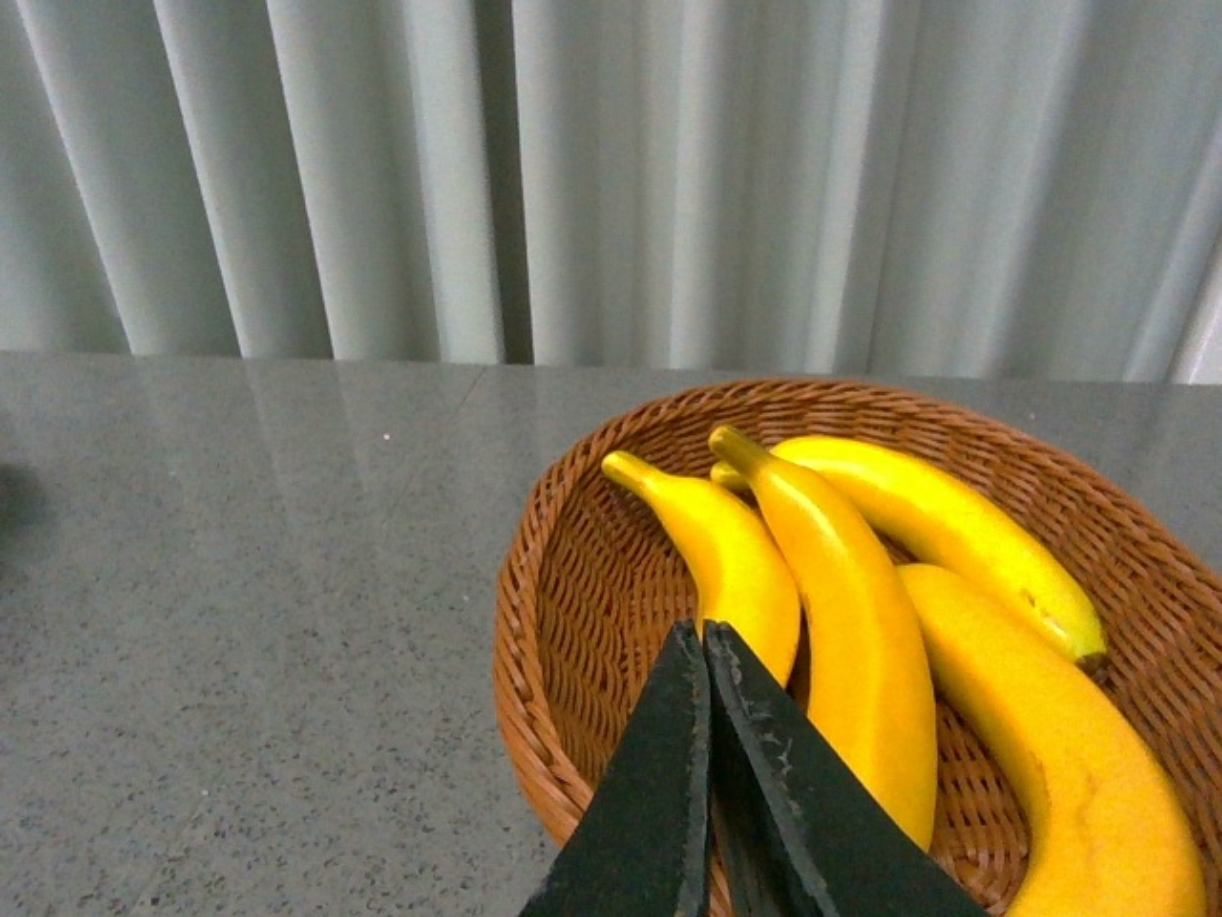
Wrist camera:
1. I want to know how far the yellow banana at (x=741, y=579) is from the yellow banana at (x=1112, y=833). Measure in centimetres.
~13.8 cm.
